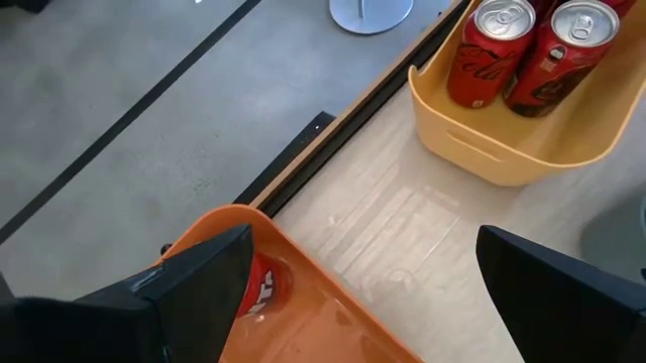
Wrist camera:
The lateral correction needed for the yellow bin seen at (570, 136) is to the right.
The depth at the yellow bin seen at (570, 136) is 35.2 cm.
Relative to the jaws and in their own frame, the red soda can seen at (575, 36) is 21.6 cm to the right, 8.2 cm up and 22.6 cm forward.
